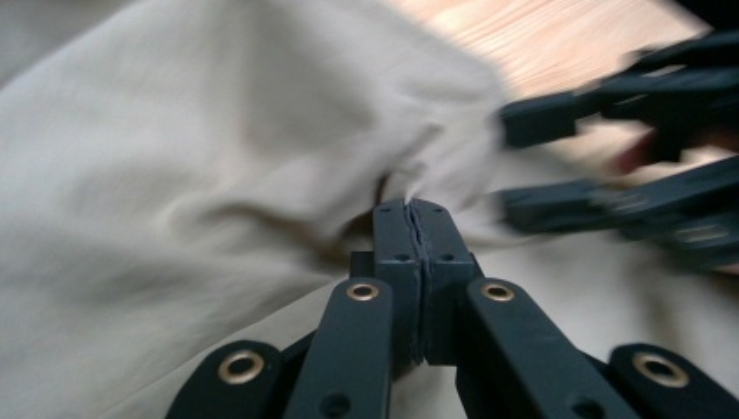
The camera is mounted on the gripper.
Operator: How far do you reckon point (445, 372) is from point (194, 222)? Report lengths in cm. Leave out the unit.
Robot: 9.4
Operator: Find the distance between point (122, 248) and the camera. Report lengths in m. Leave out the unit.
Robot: 0.104
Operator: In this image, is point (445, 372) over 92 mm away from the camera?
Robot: Yes.
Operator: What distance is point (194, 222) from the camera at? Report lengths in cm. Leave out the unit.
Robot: 12.2
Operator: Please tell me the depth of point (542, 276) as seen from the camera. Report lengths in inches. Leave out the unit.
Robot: 6.9
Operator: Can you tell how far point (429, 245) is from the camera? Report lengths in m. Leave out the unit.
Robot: 0.089
